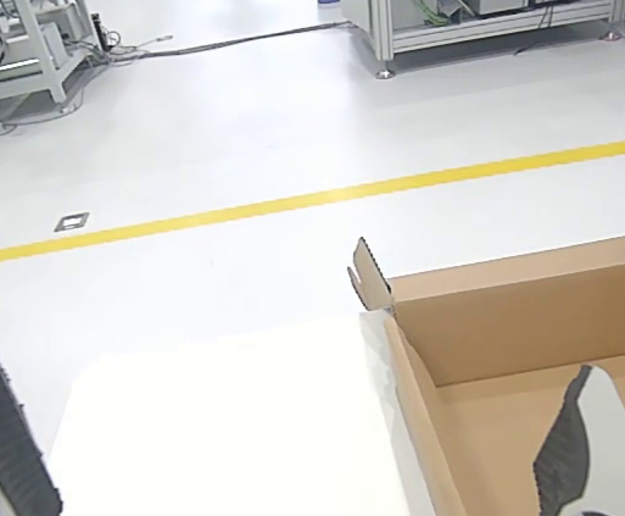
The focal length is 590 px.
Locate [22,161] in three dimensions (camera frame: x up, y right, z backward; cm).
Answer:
(49.6, -147.6, -295.2)

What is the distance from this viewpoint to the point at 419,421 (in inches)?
11.73

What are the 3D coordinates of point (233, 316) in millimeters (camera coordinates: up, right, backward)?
(-166, -226, -1658)

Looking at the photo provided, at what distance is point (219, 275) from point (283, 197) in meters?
0.494

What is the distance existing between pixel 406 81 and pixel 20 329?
212.6 cm

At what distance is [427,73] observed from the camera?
118.81 inches

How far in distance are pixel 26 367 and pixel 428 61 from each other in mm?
2469

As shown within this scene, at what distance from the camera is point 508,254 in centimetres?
175.7

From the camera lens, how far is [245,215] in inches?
84.03

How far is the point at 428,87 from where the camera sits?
2889 mm

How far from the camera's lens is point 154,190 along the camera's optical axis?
2423 mm

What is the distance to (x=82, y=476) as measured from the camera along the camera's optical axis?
374mm

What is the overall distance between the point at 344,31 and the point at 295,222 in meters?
2.286

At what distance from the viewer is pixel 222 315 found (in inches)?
65.89

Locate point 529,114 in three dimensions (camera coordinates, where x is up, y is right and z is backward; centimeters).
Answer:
(57.3, 87.2, -249.2)

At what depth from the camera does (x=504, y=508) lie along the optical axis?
31.7cm

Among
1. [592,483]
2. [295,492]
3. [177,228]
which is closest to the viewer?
[592,483]

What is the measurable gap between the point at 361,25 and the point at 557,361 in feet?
10.231

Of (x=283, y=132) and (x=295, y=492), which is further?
(x=283, y=132)

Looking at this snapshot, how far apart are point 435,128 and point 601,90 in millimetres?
716

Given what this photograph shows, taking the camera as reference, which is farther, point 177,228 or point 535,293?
point 177,228

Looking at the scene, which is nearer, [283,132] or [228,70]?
[283,132]

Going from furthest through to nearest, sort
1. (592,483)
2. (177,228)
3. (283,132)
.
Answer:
(283,132)
(177,228)
(592,483)
